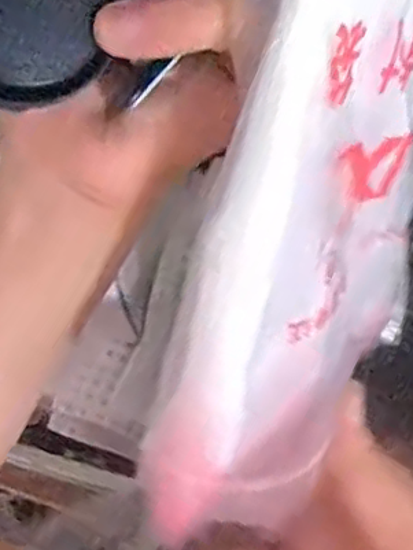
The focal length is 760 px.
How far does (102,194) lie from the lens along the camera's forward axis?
0.748ft

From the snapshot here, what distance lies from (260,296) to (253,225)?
0.019 m

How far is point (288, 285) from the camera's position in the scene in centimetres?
19.7

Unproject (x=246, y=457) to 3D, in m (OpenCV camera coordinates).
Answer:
(0.012, 0.053, 0.234)

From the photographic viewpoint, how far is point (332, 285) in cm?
21.4

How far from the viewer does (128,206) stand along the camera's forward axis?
0.229 meters

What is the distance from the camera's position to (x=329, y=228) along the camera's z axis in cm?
20.4

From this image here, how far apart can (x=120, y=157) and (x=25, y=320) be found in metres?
0.085

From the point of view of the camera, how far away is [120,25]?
17.6 centimetres

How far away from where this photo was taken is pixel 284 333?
0.660 ft

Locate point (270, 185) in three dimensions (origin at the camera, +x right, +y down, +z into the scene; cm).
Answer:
(1.6, -2.2, 18.3)

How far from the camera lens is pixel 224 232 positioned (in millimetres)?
195

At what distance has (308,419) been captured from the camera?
264 millimetres

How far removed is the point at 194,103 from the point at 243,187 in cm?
3.7

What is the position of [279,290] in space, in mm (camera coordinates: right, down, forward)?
(19, 4, 196)
